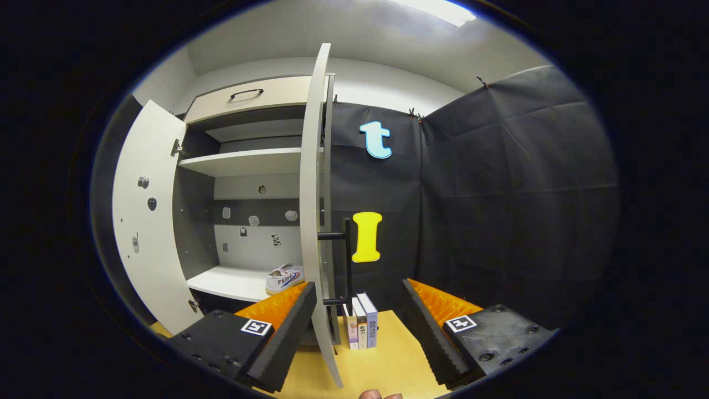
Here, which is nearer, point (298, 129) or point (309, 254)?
point (309, 254)

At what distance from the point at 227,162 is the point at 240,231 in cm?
34.1

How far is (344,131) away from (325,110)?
2.116ft

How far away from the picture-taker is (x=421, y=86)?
4.369 ft

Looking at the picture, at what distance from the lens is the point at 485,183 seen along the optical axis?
701mm

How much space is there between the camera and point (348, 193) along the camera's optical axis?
102.2 cm

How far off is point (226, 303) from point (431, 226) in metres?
1.226

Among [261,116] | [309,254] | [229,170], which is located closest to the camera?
[309,254]

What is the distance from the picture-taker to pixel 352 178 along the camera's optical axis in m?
1.033

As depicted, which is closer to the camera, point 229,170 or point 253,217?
point 229,170

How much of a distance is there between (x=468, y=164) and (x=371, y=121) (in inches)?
28.39

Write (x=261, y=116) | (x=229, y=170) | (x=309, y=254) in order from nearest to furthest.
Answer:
1. (x=309, y=254)
2. (x=261, y=116)
3. (x=229, y=170)

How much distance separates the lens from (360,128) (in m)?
1.080

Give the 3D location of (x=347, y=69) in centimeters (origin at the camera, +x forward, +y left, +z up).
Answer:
(118.3, 7.7, 139.0)

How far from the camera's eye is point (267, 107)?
0.405 m

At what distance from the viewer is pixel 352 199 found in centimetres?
102.5

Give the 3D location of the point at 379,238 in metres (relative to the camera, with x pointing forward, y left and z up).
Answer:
(1.050, -0.147, -0.240)

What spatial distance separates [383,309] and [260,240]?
956 millimetres

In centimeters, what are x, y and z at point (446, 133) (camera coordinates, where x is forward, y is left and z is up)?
(96.0, -58.6, 51.1)

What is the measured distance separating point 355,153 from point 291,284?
0.879 m

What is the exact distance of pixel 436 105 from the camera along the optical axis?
4.371 feet

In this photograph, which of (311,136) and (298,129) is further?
(298,129)

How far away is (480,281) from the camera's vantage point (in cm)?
63.8
